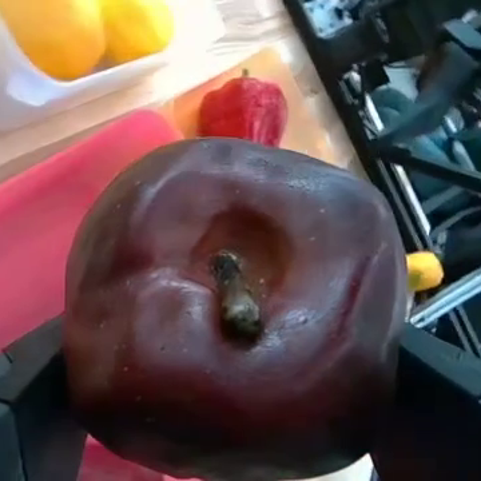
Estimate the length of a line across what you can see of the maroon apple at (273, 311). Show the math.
Real size: about 5.9 cm
Endpoints: (66, 299), (404, 320)
Size in the image = sqrt((404 - 66)^2 + (320 - 299)^2) = 339 px
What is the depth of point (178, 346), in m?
0.065
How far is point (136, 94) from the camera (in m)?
0.325
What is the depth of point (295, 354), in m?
0.066
